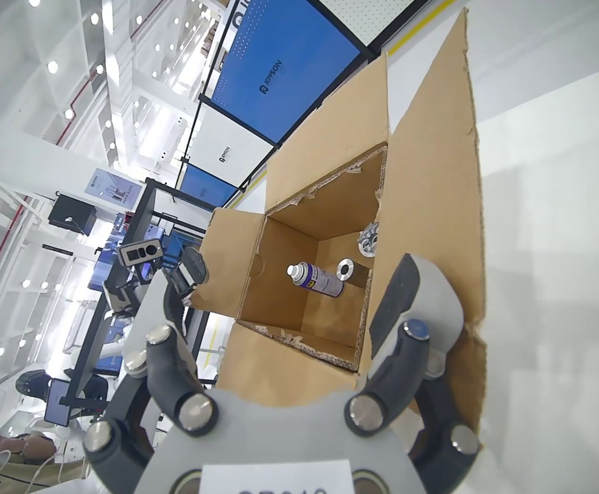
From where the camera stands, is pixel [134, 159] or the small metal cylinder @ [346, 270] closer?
The small metal cylinder @ [346, 270]
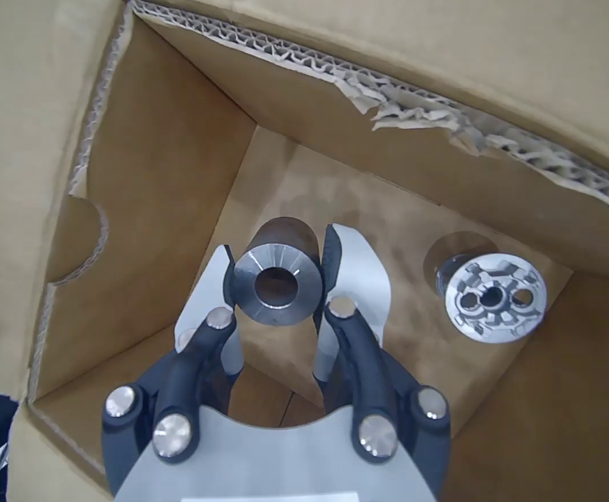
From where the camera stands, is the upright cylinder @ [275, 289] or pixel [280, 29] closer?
Pixel [280, 29]
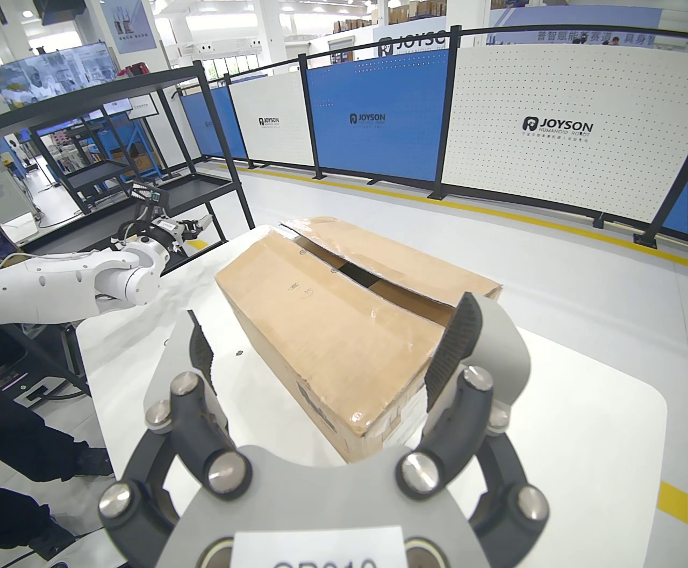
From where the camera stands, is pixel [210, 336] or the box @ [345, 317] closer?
The box @ [345, 317]
